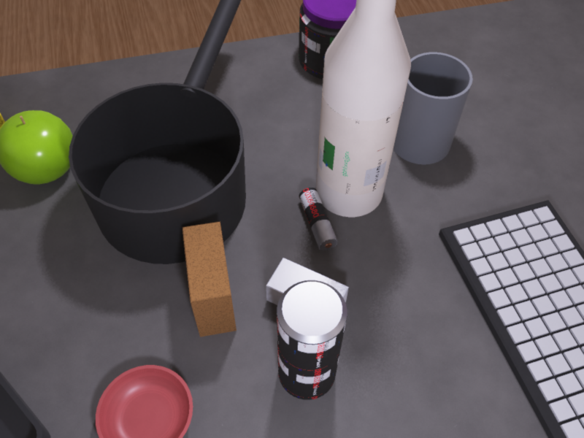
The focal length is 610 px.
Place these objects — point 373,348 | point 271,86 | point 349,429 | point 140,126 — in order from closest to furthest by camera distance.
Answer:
1. point 349,429
2. point 373,348
3. point 140,126
4. point 271,86

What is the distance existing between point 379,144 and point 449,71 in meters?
0.165

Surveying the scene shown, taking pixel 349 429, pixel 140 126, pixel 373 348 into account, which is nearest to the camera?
pixel 349 429

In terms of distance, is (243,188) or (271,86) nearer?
(243,188)

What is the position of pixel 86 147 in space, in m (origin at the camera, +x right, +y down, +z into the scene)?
(-0.212, -0.074, 0.633)

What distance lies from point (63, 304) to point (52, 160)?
0.155m

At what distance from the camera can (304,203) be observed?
661 mm

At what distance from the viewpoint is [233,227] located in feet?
2.142

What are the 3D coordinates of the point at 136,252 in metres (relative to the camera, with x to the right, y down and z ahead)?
(-0.158, 0.034, 0.620)

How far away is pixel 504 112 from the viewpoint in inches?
30.07

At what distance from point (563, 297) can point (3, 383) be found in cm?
52.6

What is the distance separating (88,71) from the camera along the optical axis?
79.8cm

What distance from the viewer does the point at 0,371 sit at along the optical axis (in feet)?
1.852

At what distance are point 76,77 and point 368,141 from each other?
0.428 m

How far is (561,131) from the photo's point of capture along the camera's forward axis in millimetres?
746

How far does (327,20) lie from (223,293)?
363 millimetres

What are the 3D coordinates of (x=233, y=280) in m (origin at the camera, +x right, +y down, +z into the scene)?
(-0.060, 0.063, 0.624)

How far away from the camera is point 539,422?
0.545 meters

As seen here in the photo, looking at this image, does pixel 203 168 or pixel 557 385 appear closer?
pixel 557 385

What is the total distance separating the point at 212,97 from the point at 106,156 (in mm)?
138

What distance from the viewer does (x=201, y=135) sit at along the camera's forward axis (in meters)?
0.702

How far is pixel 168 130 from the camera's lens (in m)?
0.704

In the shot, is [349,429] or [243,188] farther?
[243,188]
